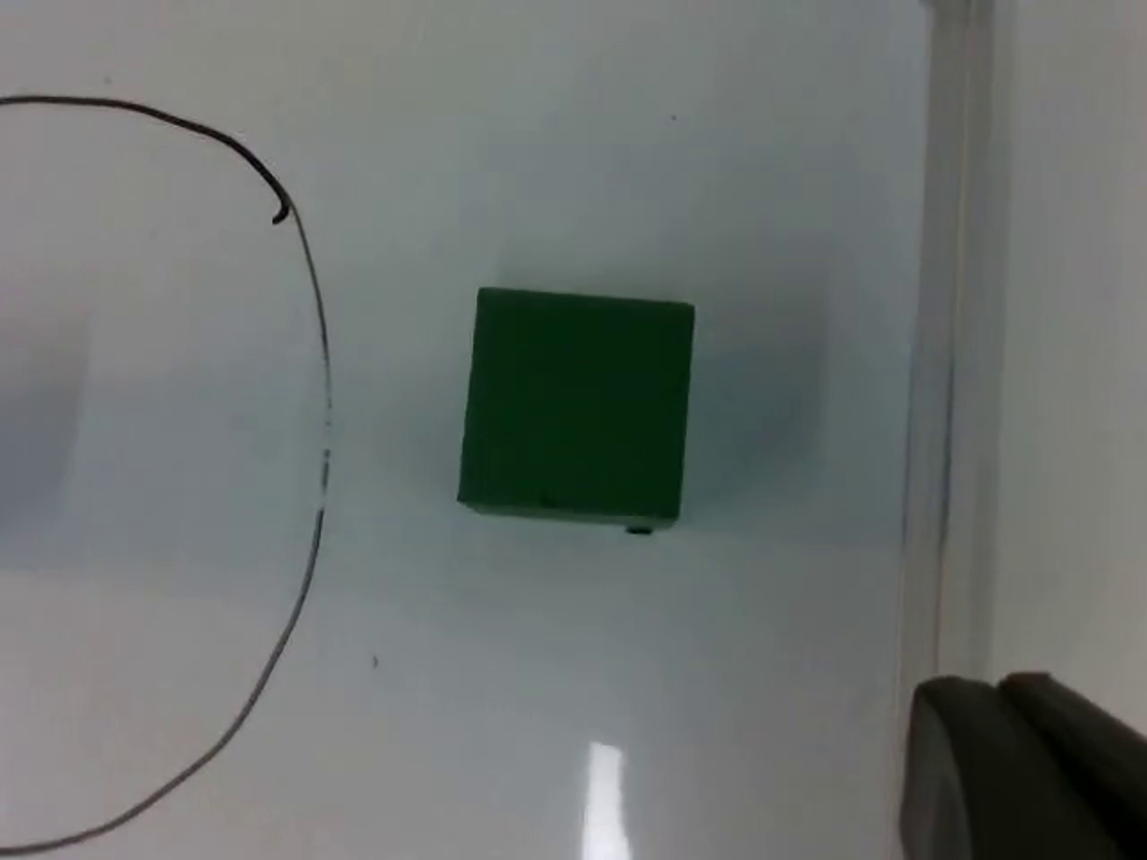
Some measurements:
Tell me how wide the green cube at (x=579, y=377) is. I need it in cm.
Around 4.9 cm across.
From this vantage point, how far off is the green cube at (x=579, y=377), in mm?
245 mm or so.
